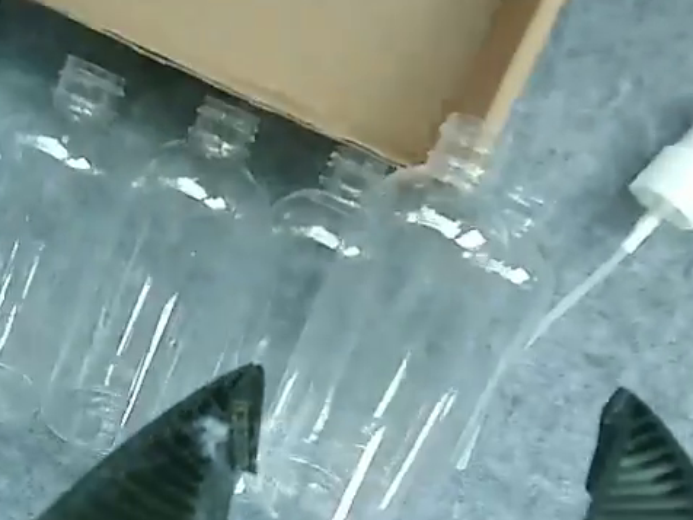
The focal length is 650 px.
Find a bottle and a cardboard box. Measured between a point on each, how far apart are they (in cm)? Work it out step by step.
Bottle: at (412, 316), depth ≈ 22.7 cm
Cardboard box: at (364, 25), depth ≈ 21.3 cm
Gap across the image ≈ 9.7 cm
Depth gap = 22.7 − 21.3 = 1.4 cm
Total distance = √(gap across the image² + depth gap²) = √(9.7² + 1.4²) = 9.8 cm
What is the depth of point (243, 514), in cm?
24.0
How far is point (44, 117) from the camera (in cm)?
21.8
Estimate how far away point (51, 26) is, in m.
0.214
